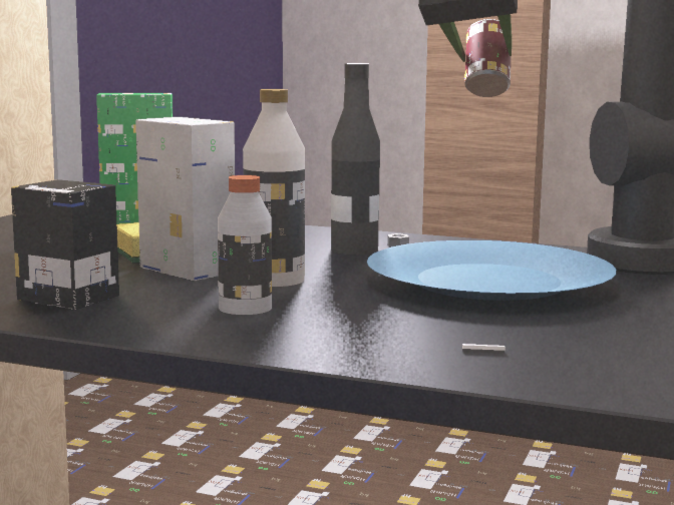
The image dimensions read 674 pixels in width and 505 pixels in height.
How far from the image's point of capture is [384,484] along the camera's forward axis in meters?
2.583

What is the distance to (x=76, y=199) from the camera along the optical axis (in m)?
0.977

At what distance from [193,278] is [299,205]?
0.142 m

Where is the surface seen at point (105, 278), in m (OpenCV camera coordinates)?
(-0.232, 0.026, 1.027)

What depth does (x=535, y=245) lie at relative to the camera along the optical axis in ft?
4.016

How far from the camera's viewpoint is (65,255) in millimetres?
986

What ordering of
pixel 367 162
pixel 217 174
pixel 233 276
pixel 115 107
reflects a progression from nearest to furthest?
1. pixel 233 276
2. pixel 217 174
3. pixel 367 162
4. pixel 115 107

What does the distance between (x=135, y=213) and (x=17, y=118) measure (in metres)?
0.302

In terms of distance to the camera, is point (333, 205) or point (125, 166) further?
point (125, 166)

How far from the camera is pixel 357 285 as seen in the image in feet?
3.627

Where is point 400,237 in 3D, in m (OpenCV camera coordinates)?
(0.081, -0.018, 1.302)

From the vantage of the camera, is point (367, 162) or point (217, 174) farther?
point (367, 162)

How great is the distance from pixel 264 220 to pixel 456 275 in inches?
10.56

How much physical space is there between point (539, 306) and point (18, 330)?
500mm

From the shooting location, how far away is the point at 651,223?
3.879 feet

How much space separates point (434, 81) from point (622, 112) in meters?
1.780

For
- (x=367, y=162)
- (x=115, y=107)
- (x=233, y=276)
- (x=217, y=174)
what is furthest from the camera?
(x=115, y=107)

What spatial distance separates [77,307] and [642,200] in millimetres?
641

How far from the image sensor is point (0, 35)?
1.474 meters

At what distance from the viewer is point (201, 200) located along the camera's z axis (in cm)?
110.5

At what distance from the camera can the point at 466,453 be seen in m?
2.783

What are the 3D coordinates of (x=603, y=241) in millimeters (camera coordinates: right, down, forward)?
(310, -12, 1193)
